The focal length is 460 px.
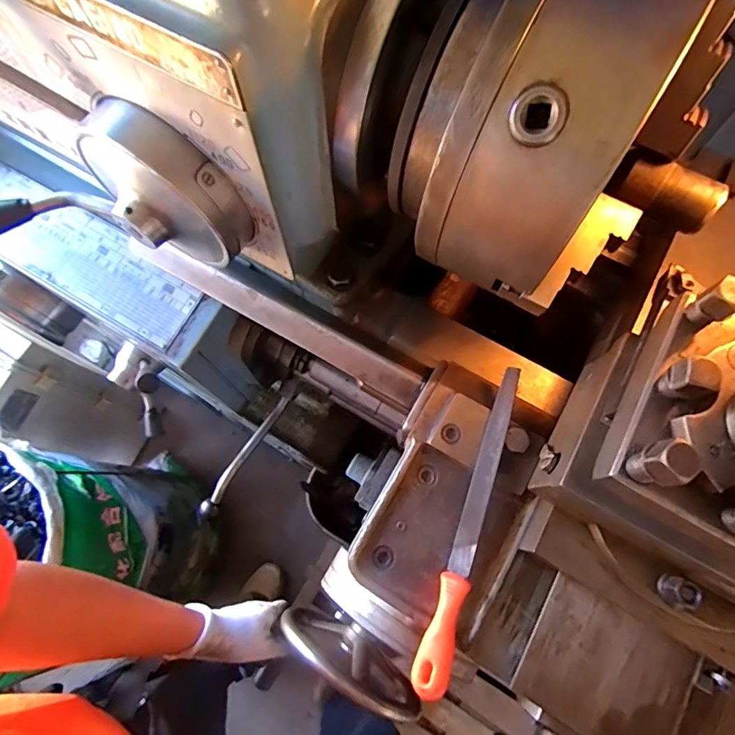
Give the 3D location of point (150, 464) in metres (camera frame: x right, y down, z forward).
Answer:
(-0.660, 0.295, 1.393)

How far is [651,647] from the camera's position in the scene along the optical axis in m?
0.372

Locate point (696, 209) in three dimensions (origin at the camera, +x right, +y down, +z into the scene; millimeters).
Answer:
(240, -115, 334)

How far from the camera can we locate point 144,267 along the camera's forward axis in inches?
23.17

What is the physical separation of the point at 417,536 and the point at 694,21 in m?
0.407

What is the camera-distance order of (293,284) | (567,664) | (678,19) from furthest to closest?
(293,284), (567,664), (678,19)

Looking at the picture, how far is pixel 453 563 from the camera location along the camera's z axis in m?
0.403

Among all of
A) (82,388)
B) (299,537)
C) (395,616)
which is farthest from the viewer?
(299,537)

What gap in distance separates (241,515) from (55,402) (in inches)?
23.21

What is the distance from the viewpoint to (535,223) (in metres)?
0.289

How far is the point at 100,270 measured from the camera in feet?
1.924

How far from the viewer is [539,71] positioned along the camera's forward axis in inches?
10.00

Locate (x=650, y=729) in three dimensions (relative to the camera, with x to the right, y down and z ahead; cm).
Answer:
(21.8, 28.0, 35.3)

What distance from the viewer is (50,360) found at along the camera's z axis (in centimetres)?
98.3

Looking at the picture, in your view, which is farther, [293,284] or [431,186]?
[293,284]

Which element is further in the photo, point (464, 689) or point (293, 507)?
point (293, 507)

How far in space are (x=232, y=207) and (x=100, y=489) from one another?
0.736 metres

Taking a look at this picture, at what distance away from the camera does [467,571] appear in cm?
39.4

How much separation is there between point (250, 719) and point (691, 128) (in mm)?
1573

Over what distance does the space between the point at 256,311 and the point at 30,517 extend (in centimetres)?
55.8

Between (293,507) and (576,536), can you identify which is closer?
(576,536)

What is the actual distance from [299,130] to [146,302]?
0.352 metres

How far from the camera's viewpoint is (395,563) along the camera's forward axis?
0.418m
